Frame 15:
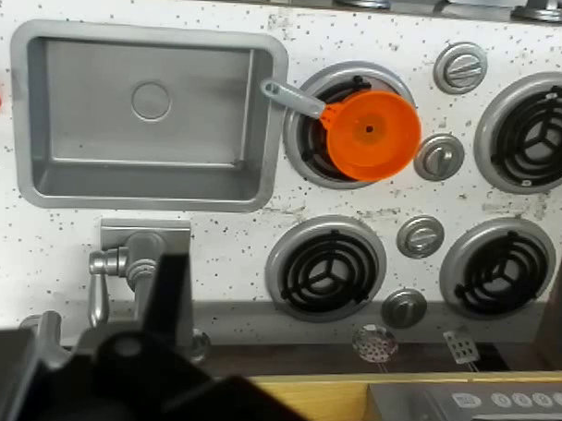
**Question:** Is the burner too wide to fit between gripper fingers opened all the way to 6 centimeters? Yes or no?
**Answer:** yes

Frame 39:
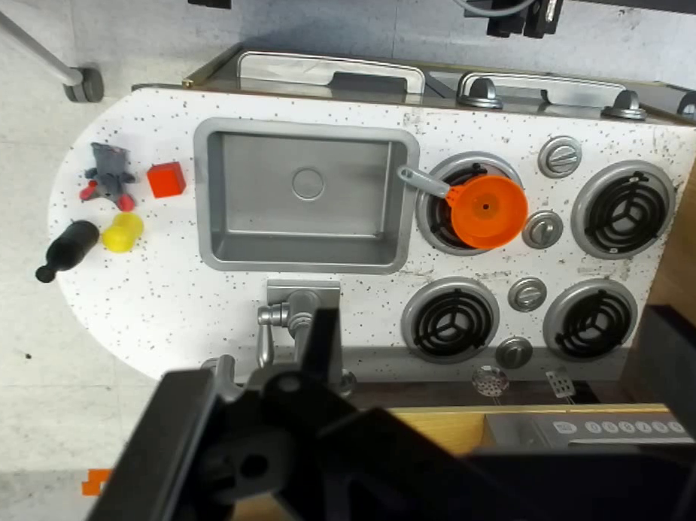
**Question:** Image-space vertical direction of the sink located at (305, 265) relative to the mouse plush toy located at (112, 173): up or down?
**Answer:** down

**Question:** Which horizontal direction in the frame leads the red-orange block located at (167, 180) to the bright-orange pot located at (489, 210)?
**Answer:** right

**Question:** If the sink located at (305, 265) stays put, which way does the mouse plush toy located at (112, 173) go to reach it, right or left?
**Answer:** right

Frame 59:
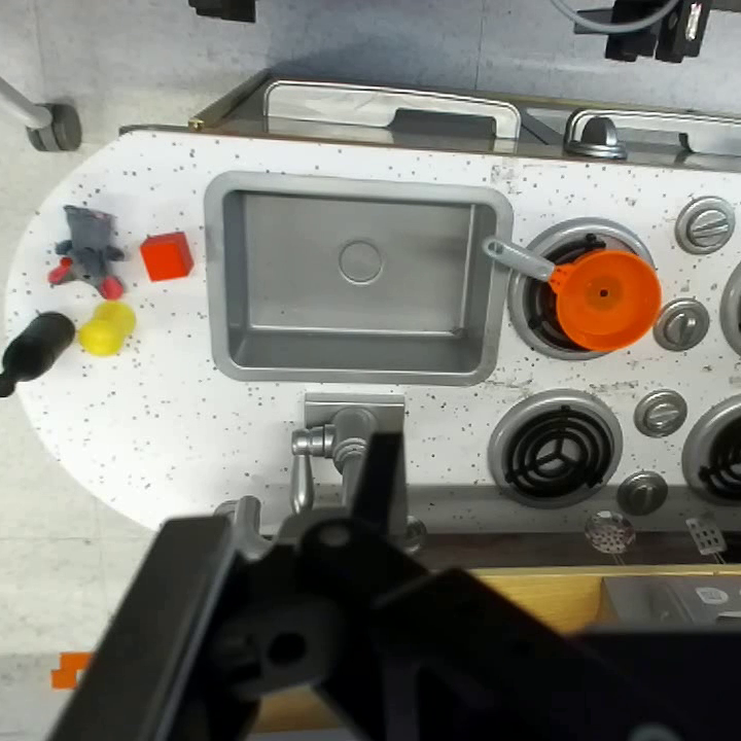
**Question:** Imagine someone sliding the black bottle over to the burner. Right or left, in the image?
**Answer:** right

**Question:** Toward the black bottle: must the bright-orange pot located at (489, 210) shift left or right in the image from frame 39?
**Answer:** left

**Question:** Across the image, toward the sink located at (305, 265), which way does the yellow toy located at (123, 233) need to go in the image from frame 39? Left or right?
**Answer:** right

